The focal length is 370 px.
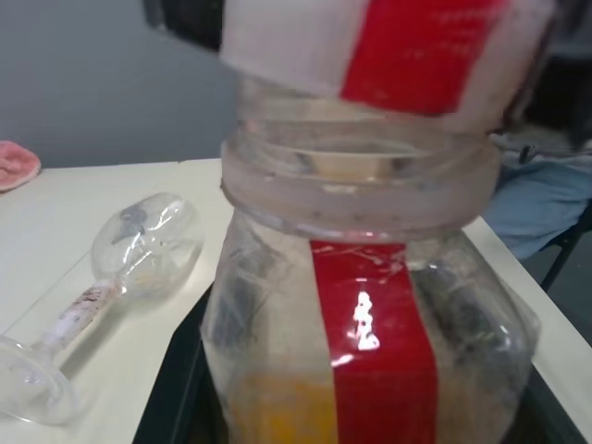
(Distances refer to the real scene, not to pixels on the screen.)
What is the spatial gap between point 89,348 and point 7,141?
1.779 ft

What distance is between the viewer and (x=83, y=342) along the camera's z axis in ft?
0.893

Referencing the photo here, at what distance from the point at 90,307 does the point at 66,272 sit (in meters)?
0.158

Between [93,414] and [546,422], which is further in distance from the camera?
[93,414]

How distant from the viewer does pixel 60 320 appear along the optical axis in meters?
0.220

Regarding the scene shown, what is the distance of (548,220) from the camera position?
89.8 cm

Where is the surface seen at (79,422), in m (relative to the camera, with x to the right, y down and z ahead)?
(-0.129, 0.118, 0.214)

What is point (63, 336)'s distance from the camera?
8.40 inches

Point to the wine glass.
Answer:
(112, 288)

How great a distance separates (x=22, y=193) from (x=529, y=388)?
717 mm

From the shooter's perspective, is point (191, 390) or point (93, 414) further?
point (93, 414)

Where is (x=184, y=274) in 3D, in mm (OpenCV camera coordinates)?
(-94, 43, 308)

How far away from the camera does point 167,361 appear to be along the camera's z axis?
6.4cm

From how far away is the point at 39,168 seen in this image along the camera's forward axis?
0.661 m

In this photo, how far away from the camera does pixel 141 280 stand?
10.96 inches

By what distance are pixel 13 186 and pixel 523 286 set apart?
73.8 cm

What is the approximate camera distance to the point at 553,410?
6.1 cm
